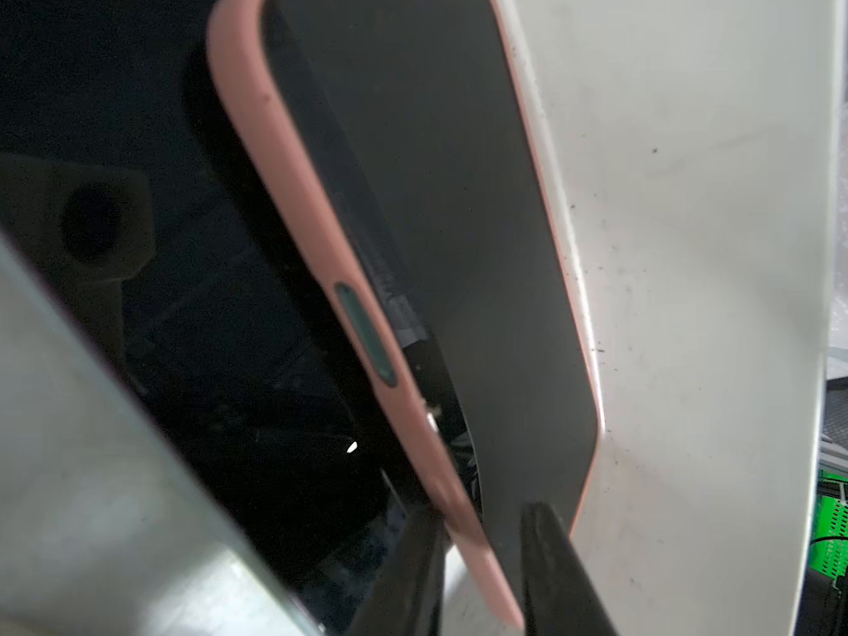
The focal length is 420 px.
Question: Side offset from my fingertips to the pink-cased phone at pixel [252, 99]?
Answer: 3.2 cm left

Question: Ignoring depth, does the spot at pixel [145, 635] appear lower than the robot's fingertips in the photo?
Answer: yes

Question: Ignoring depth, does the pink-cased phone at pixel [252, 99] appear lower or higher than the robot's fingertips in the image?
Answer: higher

